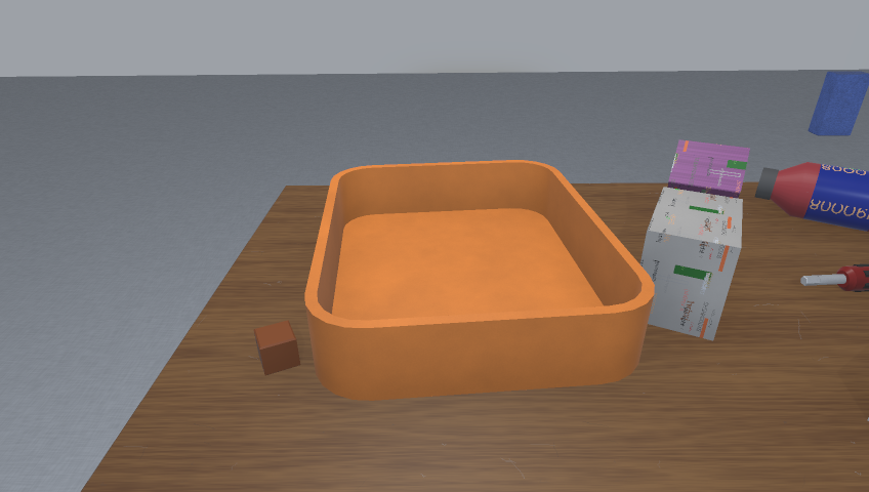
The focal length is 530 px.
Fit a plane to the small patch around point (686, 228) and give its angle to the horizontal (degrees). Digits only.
0
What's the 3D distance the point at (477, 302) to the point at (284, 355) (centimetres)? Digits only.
13.9
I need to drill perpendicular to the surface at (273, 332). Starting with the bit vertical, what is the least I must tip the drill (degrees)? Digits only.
0
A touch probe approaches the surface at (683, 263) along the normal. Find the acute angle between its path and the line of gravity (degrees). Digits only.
90
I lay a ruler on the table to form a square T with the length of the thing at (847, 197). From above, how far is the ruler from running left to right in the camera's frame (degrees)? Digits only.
55
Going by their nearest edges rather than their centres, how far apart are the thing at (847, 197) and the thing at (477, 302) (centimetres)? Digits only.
19.9
